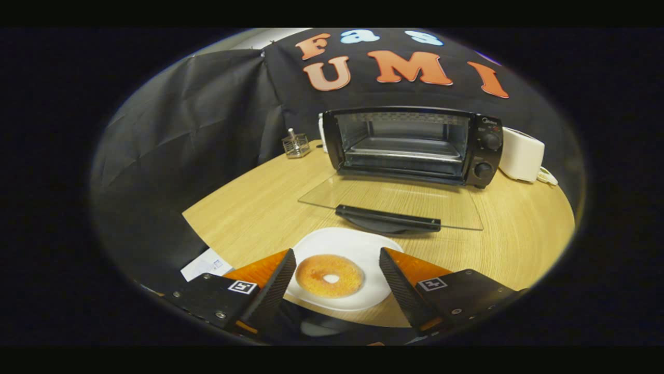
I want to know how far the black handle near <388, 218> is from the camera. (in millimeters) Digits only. 217
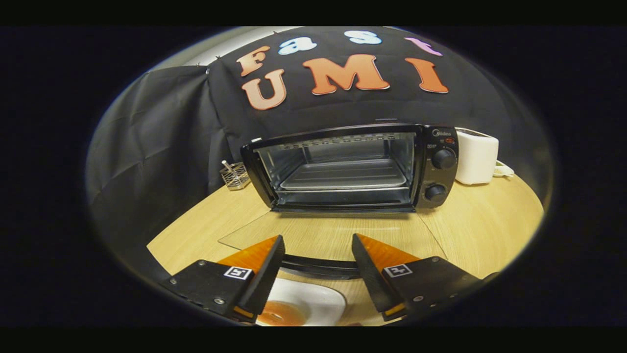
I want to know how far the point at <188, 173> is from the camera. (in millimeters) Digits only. 806
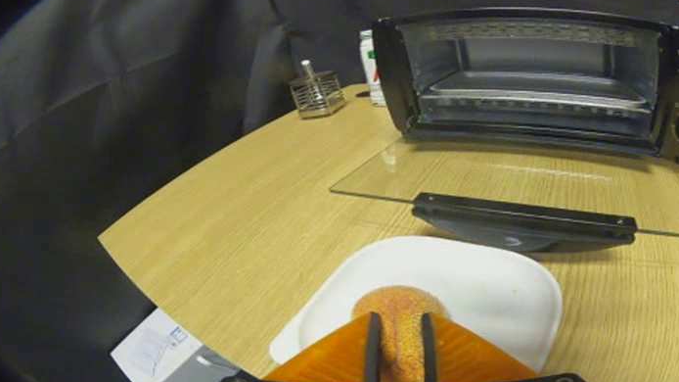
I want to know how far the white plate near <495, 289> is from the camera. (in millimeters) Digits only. 180
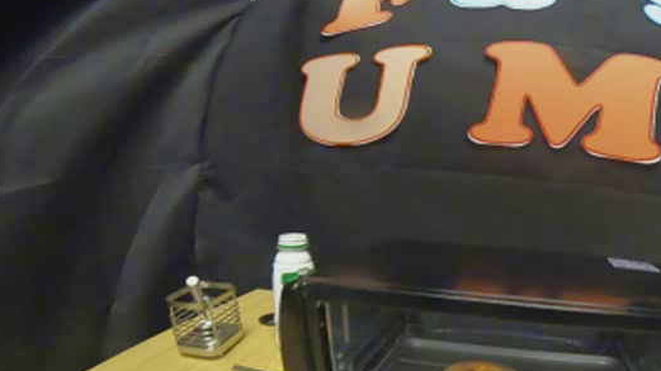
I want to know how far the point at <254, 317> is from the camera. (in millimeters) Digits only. 794
